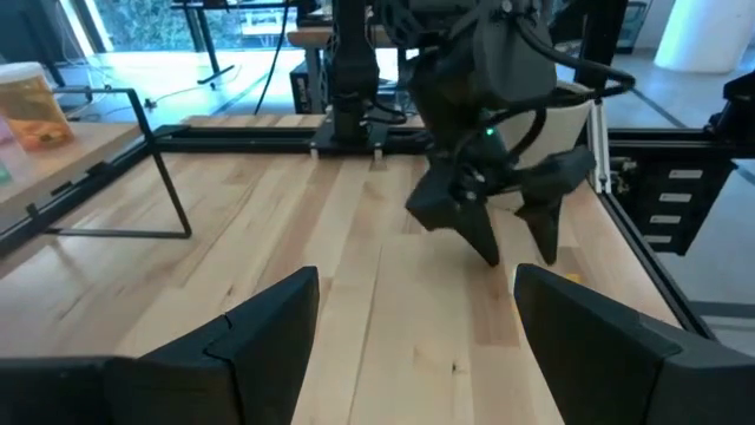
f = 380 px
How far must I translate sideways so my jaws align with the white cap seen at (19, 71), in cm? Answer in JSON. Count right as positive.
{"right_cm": -31.7}

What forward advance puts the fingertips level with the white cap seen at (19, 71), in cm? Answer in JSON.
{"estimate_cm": 24.5}

